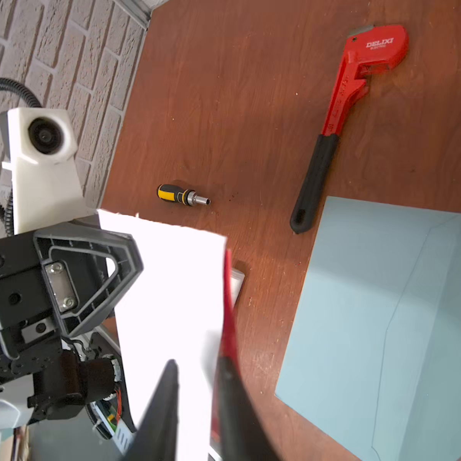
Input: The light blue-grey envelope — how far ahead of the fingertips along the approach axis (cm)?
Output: 10.8
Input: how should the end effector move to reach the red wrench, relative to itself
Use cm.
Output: right: 16.5 / up: 7.4 / forward: 25.0
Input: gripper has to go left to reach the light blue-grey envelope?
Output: no
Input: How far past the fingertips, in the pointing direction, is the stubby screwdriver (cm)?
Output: 33.9
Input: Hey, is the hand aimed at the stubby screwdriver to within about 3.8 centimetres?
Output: no
